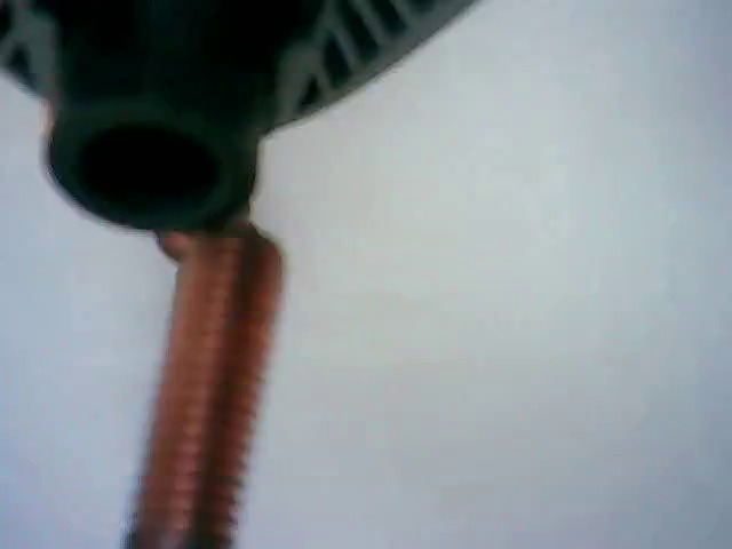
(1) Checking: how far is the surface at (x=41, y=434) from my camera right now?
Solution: 20.4 centimetres
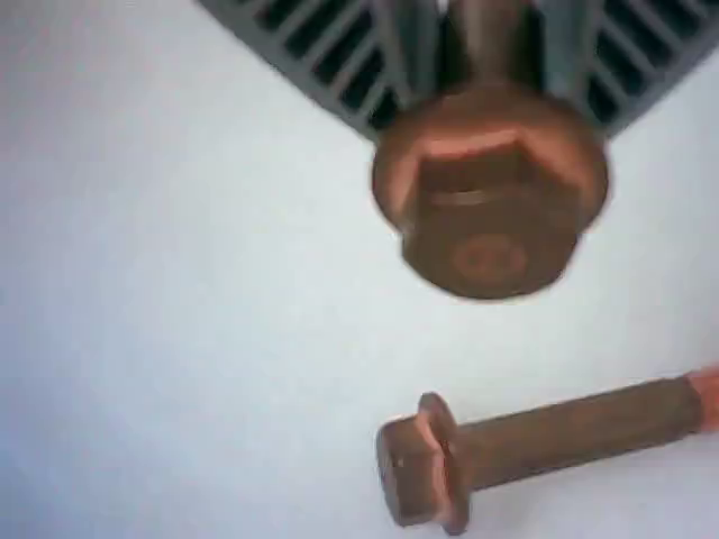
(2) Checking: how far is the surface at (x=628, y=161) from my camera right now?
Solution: 17.7 centimetres
